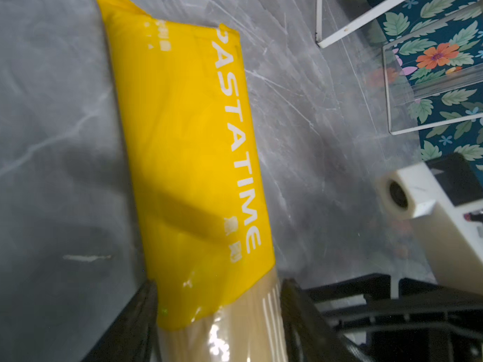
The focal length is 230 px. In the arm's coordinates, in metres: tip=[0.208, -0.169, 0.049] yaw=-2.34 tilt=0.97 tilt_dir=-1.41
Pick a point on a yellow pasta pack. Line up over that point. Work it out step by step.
Yellow pasta pack: at (178, 65)
Spot straight below the gripper: (193, 286)
Offset right in the picture ≈ -0.016 m
Offset up in the picture ≈ 0.097 m
Picture right, in the arm's axes = (cos(yaw), sin(yaw)) = (cos(-2.34), sin(-2.34)) = (-0.696, -0.718)
Picture up, in the arm's axes = (-sin(yaw), cos(yaw)) = (0.718, -0.696)
Move = offset right × picture right + offset up × picture up = -0.016 × (-0.696, -0.718) + 0.097 × (0.718, -0.696) = (0.081, -0.056) m
New position = tip + move = (0.208, -0.169) + (0.081, -0.056) = (0.289, -0.225) m
Length of the move = √(0.081² + (-0.056)²) = 0.098 m
Lined up before moving (within 0.02 m)? 0.098 ≥ 0.02, so no
